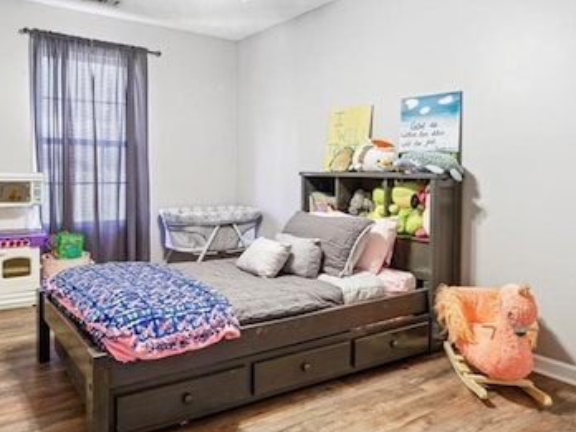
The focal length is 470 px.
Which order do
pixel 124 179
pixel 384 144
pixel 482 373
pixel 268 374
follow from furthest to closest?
pixel 124 179
pixel 384 144
pixel 482 373
pixel 268 374

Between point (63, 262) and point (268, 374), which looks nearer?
point (268, 374)

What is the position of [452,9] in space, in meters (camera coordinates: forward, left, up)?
(3.34, -1.10, 1.43)

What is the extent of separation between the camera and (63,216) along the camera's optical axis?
4.11m

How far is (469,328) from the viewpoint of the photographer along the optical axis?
2.90 m

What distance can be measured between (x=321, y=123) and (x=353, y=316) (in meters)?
2.08

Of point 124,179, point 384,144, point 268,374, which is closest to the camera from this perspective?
point 268,374

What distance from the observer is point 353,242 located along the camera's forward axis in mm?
3178

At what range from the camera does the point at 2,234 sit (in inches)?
143

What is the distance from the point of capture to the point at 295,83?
4578 millimetres

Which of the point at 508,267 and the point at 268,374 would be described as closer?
the point at 268,374

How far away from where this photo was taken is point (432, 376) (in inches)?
116

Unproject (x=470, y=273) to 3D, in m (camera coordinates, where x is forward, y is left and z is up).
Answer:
(3.40, -1.18, -0.37)

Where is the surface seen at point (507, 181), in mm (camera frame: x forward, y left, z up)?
(3180, -1334, 234)

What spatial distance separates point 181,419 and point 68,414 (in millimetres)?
567

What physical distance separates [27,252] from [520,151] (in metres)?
3.76

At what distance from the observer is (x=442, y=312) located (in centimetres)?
300

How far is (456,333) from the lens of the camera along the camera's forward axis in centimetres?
289

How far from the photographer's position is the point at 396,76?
3699mm

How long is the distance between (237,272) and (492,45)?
2197 mm

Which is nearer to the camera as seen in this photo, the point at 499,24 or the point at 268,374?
the point at 268,374

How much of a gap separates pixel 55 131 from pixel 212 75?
1903 millimetres

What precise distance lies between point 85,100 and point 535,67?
3.58 m
